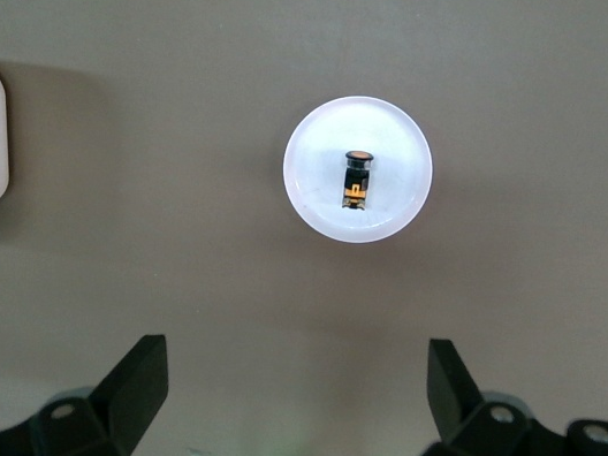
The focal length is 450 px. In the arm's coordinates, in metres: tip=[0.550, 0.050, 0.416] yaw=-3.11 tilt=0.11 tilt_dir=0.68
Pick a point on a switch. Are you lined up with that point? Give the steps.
Switch: pixel (357, 177)
Going straight down, the gripper lands at: (347, 178)
Error right in the image ≈ 0.012 m
Error up in the image ≈ 0.002 m
Image right, in the arm's axes = (cos(yaw), sin(yaw)) = (cos(-3.11), sin(-3.11)) = (-1.000, -0.032)
Image up, in the arm's axes = (-sin(yaw), cos(yaw)) = (0.032, -1.000)
Move = error right × image right + error up × image up = 0.012 × (-1.000, -0.032) + 0.002 × (0.032, -1.000) = (-0.012, -0.002) m
Goal = tip + move = (0.550, 0.050) + (-0.012, -0.002) = (0.538, 0.048) m
Distance to move = √((-0.012)² + (-0.002)²) = 0.012 m
Lined up (within 0.02 m)? 0.012 < 0.02, so yes
